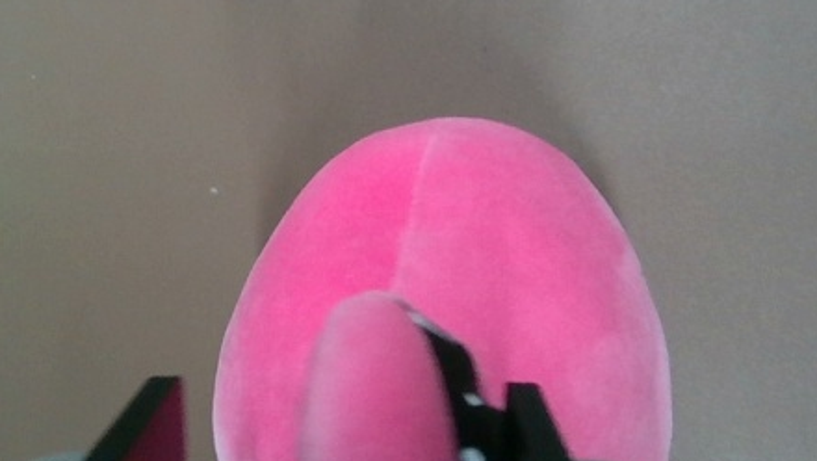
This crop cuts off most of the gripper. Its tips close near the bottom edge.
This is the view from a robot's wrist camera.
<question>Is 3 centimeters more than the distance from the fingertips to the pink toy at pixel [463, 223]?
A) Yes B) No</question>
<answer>B) No</answer>
